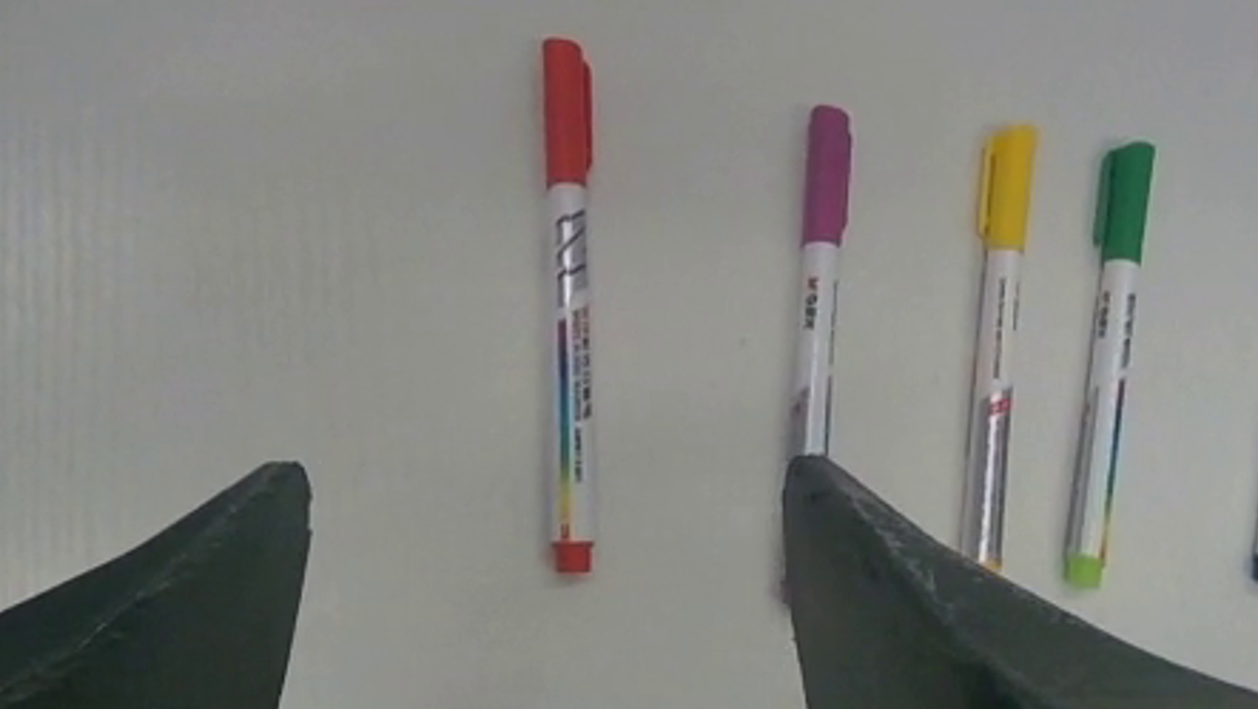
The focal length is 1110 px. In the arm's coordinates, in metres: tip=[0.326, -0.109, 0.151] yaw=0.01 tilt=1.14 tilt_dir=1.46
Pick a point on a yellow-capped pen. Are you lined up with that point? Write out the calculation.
Yellow-capped pen: at (1011, 143)
Where the gripper would land if it went straight down: (430, 550)
Offset right in the picture ≈ 0.170 m
Offset up in the picture ≈ 0.123 m
Picture right, in the arm's axes = (cos(yaw), sin(yaw)) = (cos(0.01), sin(0.01)) = (1.000, 0.010)
Picture up, in the arm's axes = (-sin(yaw), cos(yaw)) = (-0.010, 1.000)
Move = offset right · picture right + offset up · picture up = 0.170 · (1.000, 0.010) + 0.123 · (-0.010, 1.000) = (0.169, 0.125) m
Goal = tip + move = (0.326, -0.109) + (0.169, 0.125) = (0.495, 0.016) m
Length of the move = √(0.169² + 0.125²) = 0.210 m
Lined up (within 0.02 m)? 0.210 ≥ 0.02, so no
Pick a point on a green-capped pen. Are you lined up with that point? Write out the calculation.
Green-capped pen: at (1125, 172)
Where the gripper would land if it went straight down: (430, 550)
Offset right in the picture ≈ 0.211 m
Offset up in the picture ≈ 0.118 m
Picture right, in the arm's axes = (cos(yaw), sin(yaw)) = (cos(0.01), sin(0.01)) = (1.000, 0.010)
Picture up, in the arm's axes = (-sin(yaw), cos(yaw)) = (-0.010, 1.000)
Move = offset right · picture right + offset up · picture up = 0.211 · (1.000, 0.010) + 0.118 · (-0.010, 1.000) = (0.210, 0.120) m
Goal = tip + move = (0.326, -0.109) + (0.210, 0.120) = (0.536, 0.011) m
Length of the move = √(0.210² + 0.120²) = 0.242 m
Lined up (within 0.02 m)? 0.242 ≥ 0.02, so no
